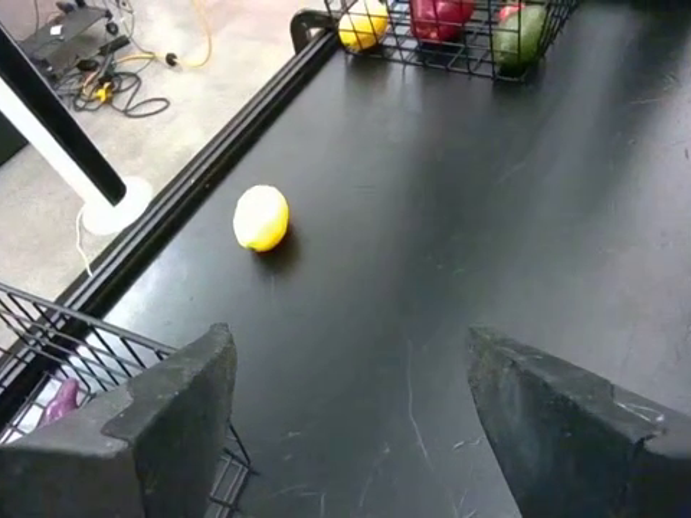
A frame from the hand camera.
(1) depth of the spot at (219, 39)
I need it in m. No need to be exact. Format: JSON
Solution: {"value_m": 2.6}
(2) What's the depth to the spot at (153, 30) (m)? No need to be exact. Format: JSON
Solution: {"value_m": 2.8}
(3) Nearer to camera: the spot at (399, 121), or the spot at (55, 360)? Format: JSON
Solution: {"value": "spot at (55, 360)"}
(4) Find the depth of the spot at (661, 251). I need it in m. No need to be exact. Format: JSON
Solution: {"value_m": 0.4}
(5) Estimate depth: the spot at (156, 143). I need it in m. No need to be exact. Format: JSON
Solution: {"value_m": 2.1}
